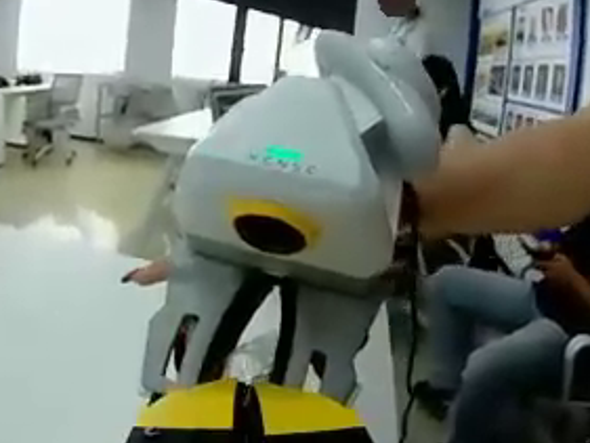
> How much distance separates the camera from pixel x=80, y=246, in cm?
85.6 cm
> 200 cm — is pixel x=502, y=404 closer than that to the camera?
yes
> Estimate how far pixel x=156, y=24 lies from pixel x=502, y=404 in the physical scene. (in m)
4.901 m
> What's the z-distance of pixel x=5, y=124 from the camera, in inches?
150.9 in
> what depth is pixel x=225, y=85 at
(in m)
0.906 m
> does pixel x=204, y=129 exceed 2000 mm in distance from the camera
yes
